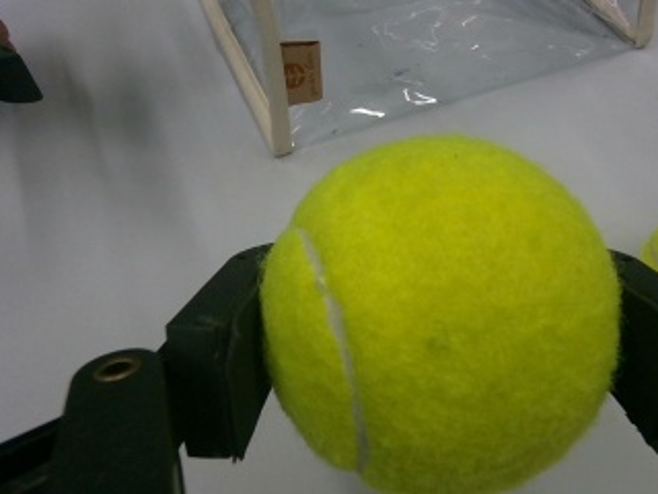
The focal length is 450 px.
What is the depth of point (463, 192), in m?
0.062
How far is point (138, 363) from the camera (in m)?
0.064
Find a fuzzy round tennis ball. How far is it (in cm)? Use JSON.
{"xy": [439, 293], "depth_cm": 5.7}
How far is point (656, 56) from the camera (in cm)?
28.7
